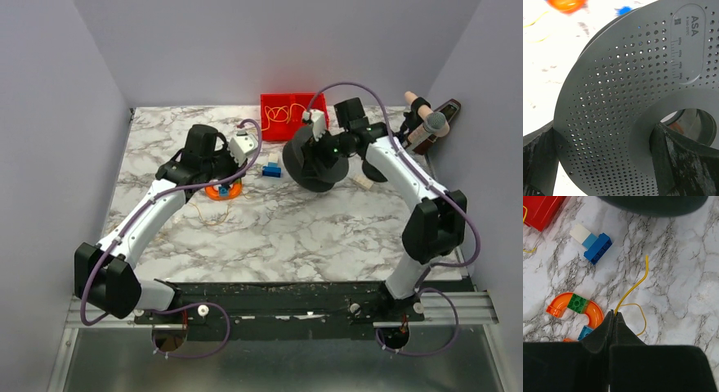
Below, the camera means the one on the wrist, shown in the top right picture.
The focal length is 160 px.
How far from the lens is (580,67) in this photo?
3.75 inches

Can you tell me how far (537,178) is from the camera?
0.285 ft

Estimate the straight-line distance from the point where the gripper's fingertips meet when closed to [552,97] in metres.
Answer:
0.23

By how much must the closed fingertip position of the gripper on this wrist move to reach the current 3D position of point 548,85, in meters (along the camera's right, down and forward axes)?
(-0.142, -0.048, 0.186)

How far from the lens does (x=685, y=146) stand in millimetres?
79

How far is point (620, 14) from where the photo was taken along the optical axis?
26.8 cm

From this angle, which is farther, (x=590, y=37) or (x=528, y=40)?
(x=528, y=40)

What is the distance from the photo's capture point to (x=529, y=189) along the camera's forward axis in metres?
0.08

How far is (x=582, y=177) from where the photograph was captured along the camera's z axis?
132mm

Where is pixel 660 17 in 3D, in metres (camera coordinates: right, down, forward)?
(0.021, -0.044, 0.088)

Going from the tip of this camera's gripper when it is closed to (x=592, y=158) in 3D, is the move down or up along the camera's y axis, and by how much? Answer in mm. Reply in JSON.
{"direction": "down", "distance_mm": 27}

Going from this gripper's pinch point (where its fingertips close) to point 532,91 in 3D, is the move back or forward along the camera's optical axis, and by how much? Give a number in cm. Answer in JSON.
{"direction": "forward", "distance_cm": 19.3}

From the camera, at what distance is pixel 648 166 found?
0.13m

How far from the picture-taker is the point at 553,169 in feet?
0.36

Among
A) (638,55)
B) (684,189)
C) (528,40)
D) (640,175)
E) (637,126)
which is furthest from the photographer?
(528,40)

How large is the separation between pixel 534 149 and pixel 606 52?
0.219 feet

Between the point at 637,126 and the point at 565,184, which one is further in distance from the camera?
the point at 565,184

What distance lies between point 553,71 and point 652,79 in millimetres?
282

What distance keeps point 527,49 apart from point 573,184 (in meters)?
0.31

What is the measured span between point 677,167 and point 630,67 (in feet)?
0.20

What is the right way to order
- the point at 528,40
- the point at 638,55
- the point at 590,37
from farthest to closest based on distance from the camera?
the point at 528,40 → the point at 590,37 → the point at 638,55

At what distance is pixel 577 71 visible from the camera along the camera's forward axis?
9.6 cm

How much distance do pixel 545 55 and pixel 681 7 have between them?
312 millimetres

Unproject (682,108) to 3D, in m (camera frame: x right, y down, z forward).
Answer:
(0.043, 0.008, 0.113)

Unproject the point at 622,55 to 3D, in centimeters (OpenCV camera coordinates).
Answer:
(0.1, -2.5, 9.5)

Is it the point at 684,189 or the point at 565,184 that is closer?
the point at 684,189

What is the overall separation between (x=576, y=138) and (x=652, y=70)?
2.82 inches
